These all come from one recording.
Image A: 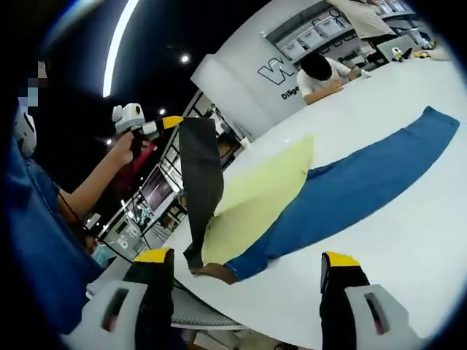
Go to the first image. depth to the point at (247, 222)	33.1 cm
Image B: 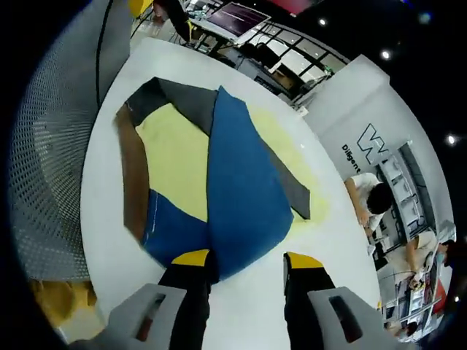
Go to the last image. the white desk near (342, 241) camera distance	35.9 cm
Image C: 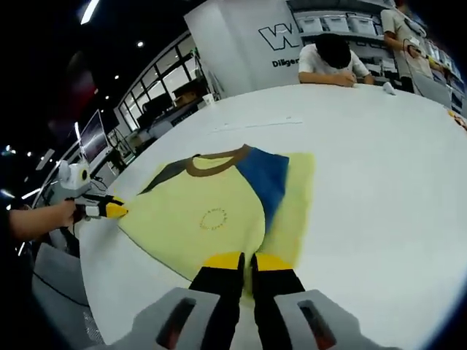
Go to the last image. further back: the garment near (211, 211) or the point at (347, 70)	the point at (347, 70)
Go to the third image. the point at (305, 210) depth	16.1 cm
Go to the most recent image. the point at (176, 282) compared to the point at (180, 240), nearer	the point at (176, 282)
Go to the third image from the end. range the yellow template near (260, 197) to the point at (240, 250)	15.2 cm
